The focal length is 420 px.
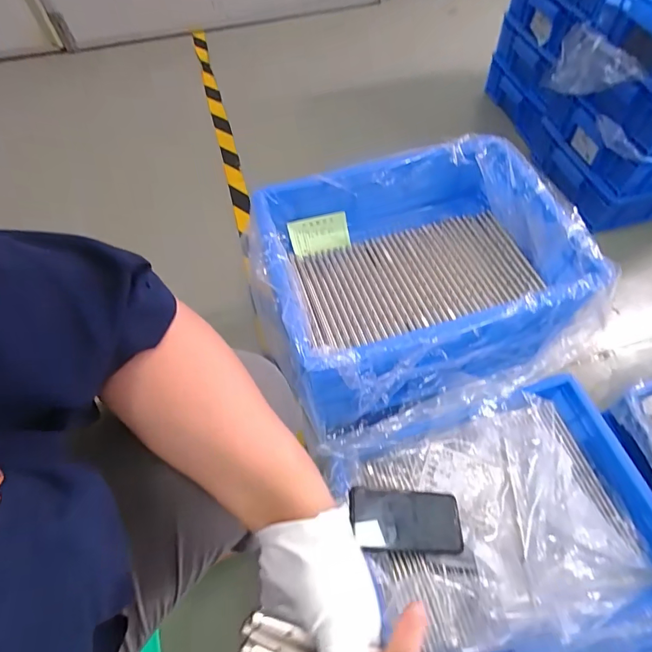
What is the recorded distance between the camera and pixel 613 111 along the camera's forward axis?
31.30 inches

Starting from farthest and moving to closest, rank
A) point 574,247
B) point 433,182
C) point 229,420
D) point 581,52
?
1. point 581,52
2. point 433,182
3. point 574,247
4. point 229,420

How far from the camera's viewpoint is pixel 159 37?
1.431m

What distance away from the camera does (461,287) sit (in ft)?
2.012

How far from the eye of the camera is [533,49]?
3.317ft

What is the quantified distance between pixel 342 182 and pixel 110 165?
894mm

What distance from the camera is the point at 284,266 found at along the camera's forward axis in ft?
1.749

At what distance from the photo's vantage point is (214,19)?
1.314 metres

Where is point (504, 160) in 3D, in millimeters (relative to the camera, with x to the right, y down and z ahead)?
(274, -255, 631)

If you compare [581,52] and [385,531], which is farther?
[581,52]

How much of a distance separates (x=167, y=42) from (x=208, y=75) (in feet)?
1.186

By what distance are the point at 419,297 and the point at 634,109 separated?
59.8 centimetres

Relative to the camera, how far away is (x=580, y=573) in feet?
1.680

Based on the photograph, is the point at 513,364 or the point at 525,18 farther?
the point at 525,18

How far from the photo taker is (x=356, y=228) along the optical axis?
70.4 centimetres

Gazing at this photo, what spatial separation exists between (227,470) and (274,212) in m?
0.448

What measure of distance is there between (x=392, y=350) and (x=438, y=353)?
3.21 inches

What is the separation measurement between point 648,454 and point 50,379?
734 millimetres

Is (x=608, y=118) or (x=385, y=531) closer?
(x=385, y=531)

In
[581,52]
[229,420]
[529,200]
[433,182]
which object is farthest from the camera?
[581,52]

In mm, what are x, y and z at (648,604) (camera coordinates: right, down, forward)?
(393, 337, 527)

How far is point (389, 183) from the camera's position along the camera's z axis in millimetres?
649

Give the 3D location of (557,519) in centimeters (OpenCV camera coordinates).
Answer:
(32.2, 26.7, 59.8)
